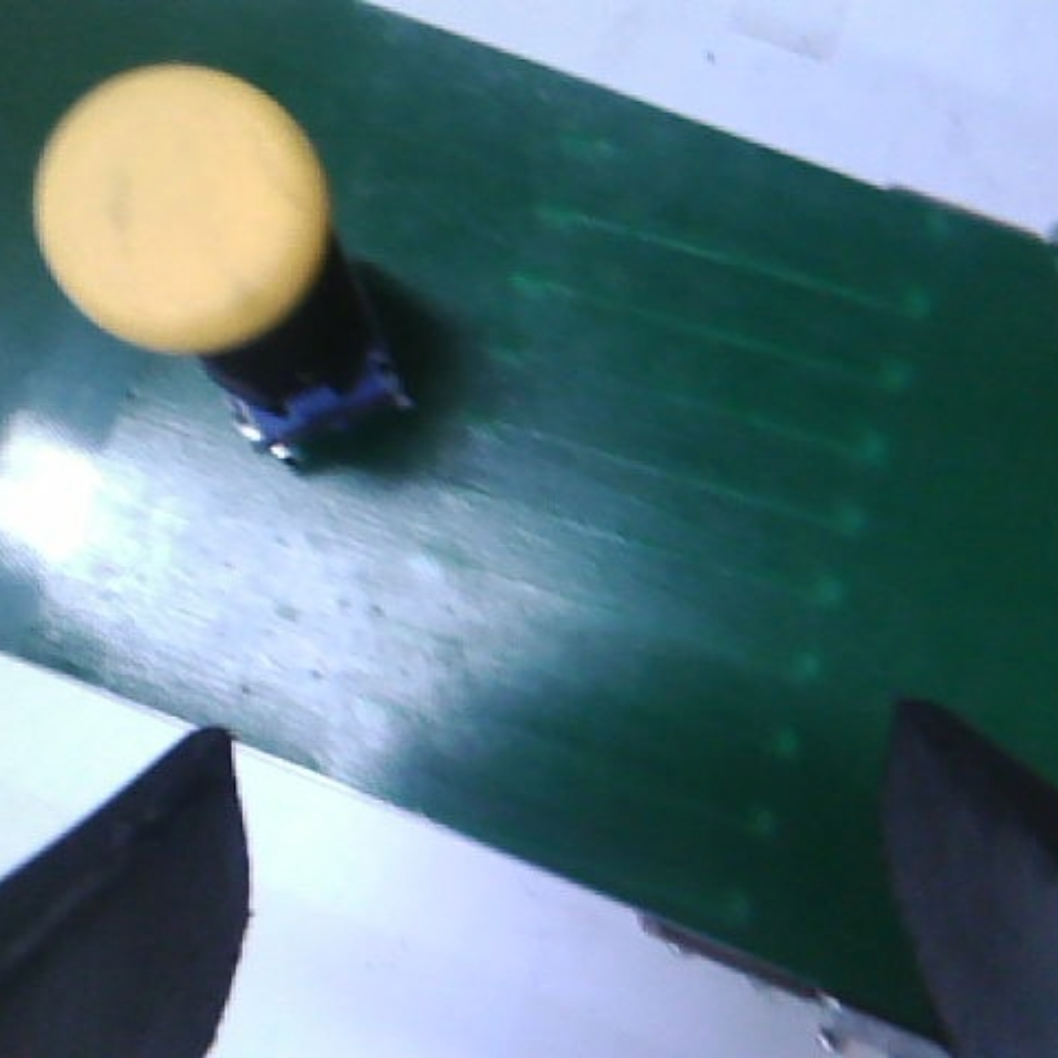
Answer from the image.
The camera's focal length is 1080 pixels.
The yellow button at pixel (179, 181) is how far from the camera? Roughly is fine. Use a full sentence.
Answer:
The z-distance from the camera to the yellow button at pixel (179, 181) is 13 centimeters.
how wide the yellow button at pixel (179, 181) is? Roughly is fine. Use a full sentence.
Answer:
The yellow button at pixel (179, 181) is approximately 4 centimeters in width.
